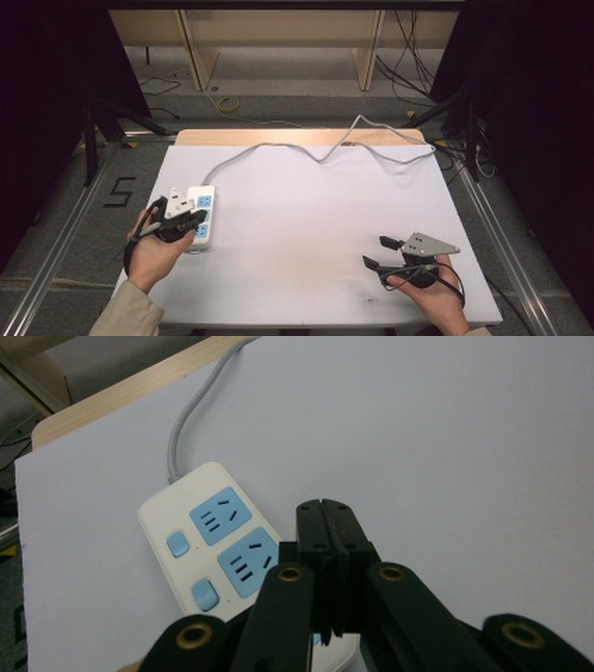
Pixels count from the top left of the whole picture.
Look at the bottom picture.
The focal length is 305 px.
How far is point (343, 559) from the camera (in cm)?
8.0
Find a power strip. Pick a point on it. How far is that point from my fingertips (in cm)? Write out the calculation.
Where the fingertips would meet: at (323, 524), depth ≈ 11.4 cm
Power strip: at (210, 546), depth ≈ 19.1 cm
Forward = object depth − fingertip depth = 19.1 − 11.4 = 7.7 cm
Right of the fingertips ≈ -6.4 cm
Down from the fingertips ≈ 1.9 cm
Distance = √(forward² + right² + down²) = √(7.7² + (-6.4)² + 1.9²) = 10.2 cm
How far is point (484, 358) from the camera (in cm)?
28.9
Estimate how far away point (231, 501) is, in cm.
20.7
